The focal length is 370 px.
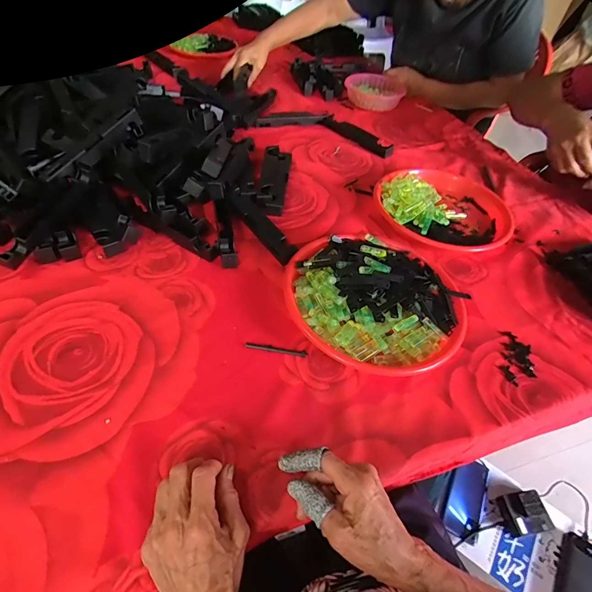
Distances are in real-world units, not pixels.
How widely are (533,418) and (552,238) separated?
1.359 feet

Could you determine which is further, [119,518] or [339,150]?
[339,150]

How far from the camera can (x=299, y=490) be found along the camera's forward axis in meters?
0.34

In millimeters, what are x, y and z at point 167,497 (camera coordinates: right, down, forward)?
(-114, 179, 325)

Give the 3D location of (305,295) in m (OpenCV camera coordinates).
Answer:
(0.013, -0.001, 0.496)

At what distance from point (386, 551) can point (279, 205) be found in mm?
542

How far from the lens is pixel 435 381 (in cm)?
45.9

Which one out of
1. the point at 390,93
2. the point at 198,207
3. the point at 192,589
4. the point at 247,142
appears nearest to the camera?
the point at 192,589

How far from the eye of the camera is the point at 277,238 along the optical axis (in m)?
0.60

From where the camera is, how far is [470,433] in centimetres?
42.6

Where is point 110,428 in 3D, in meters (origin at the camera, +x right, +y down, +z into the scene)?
(-0.203, 0.145, 0.400)

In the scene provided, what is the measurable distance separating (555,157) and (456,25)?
0.45 m

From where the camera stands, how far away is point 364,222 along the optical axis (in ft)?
2.23

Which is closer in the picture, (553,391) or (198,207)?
(553,391)

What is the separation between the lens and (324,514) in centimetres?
32.0

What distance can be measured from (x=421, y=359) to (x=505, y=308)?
0.663 ft

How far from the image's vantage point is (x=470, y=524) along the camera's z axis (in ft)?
2.35

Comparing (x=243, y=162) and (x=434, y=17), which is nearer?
(x=243, y=162)

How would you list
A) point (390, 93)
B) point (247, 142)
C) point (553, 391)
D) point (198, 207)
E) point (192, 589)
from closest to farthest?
point (192, 589)
point (553, 391)
point (198, 207)
point (247, 142)
point (390, 93)

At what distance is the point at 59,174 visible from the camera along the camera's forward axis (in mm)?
582

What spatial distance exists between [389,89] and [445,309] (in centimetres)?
79.2

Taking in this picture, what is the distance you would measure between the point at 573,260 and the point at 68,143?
92.1cm

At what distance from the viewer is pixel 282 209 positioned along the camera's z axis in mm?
673
